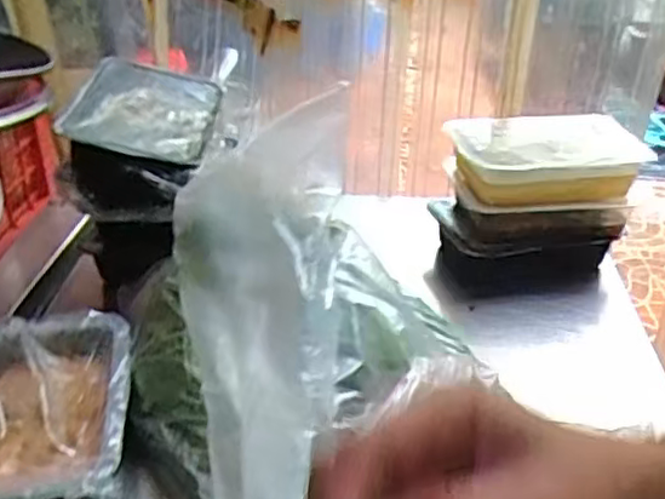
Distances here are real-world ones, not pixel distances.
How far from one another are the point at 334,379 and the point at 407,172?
556 millimetres

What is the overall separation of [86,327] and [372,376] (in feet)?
0.959

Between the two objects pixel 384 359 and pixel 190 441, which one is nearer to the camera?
pixel 384 359

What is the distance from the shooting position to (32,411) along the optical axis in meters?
0.581

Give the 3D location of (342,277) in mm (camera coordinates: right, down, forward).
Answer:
(7, 20, 526)

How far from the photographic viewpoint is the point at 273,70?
33.78 inches

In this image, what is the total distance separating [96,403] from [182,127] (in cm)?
28.6

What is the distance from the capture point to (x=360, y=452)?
9.20 inches

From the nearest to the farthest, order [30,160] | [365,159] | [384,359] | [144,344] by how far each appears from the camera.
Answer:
[384,359]
[144,344]
[30,160]
[365,159]

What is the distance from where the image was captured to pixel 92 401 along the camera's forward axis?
0.575 m

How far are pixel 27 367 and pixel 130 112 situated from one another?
260 millimetres

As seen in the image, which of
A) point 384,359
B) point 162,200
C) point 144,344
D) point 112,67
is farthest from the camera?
point 112,67

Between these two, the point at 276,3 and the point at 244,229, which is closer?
the point at 244,229

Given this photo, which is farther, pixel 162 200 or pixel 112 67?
pixel 112 67

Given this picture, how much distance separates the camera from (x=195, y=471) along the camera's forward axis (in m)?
0.502

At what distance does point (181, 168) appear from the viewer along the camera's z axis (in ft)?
2.232

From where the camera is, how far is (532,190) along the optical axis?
29.60 inches

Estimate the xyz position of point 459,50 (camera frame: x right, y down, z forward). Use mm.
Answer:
(145, -228, 857)

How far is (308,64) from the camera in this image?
0.847 metres

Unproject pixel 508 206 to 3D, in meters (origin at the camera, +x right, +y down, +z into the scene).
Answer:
(0.177, -0.043, 0.757)

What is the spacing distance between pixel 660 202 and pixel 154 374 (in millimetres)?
2431

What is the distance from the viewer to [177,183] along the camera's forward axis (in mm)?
681

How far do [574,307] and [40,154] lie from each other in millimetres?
617
